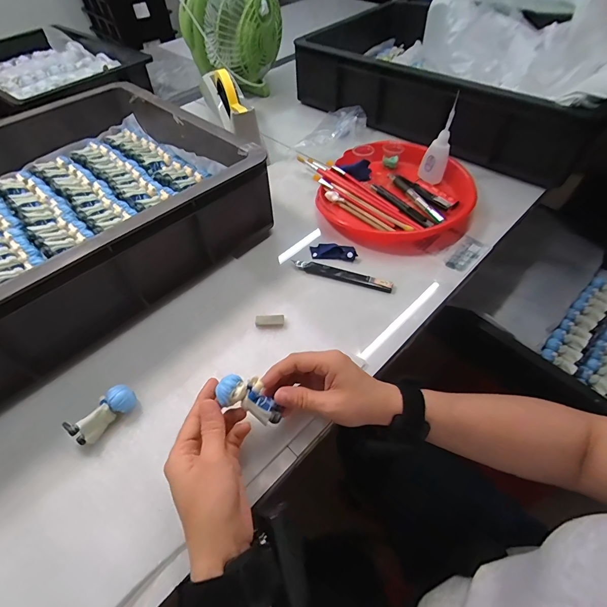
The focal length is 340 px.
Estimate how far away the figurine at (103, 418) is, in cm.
34.2
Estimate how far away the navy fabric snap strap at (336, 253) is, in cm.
49.1
